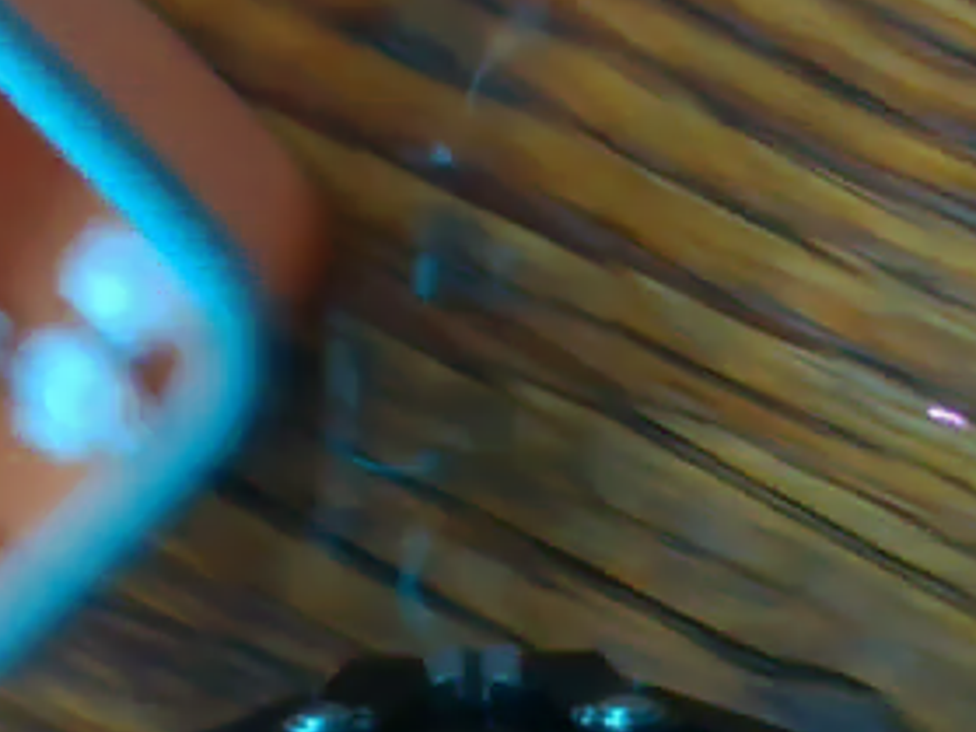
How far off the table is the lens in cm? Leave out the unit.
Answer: 36.4
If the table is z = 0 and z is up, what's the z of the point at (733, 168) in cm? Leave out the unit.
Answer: 0.0
